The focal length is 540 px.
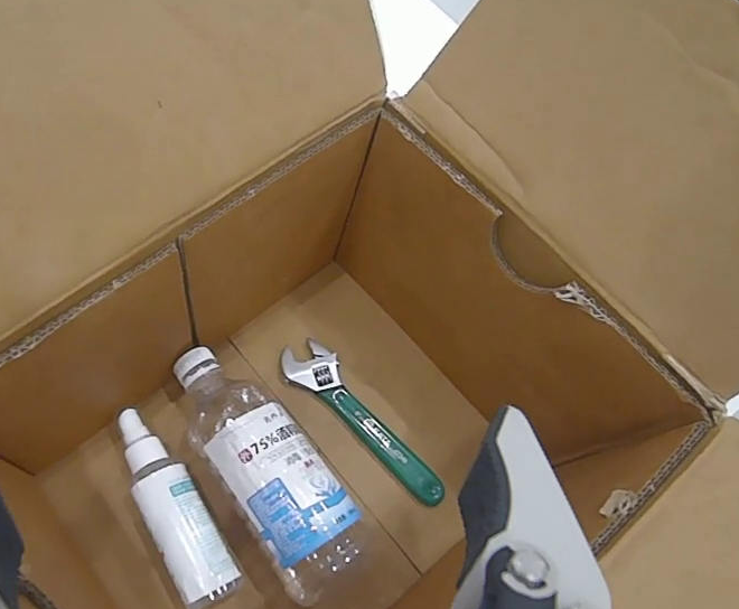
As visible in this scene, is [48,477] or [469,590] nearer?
[469,590]

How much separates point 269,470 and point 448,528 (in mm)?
134

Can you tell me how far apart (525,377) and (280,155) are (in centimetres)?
18.6

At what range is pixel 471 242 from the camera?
0.308 metres

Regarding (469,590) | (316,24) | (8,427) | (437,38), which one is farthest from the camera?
(437,38)

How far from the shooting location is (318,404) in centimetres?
35.1

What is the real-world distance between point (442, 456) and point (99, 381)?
0.224m

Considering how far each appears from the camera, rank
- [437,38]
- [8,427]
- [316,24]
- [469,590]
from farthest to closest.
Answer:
[437,38], [316,24], [8,427], [469,590]

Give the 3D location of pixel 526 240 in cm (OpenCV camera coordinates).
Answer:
(7.3, -2.9, 28.7)

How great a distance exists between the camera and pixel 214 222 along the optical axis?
9.57 inches

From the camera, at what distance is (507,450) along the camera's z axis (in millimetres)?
115

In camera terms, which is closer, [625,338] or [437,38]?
[625,338]

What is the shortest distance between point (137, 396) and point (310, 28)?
219 millimetres

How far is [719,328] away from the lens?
26.0 centimetres

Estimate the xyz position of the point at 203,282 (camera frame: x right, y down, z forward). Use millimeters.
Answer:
(-85, -13, 273)

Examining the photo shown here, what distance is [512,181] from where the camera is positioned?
28.6 centimetres

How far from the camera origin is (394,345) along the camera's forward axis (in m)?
0.387

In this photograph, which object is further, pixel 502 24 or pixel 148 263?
pixel 502 24

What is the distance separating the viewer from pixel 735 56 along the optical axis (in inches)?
10.62

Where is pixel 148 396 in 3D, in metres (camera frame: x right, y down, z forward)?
(-0.139, 0.057, 0.320)

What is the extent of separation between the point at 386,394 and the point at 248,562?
0.143 m

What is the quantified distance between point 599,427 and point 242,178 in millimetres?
223

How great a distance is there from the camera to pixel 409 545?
330 millimetres
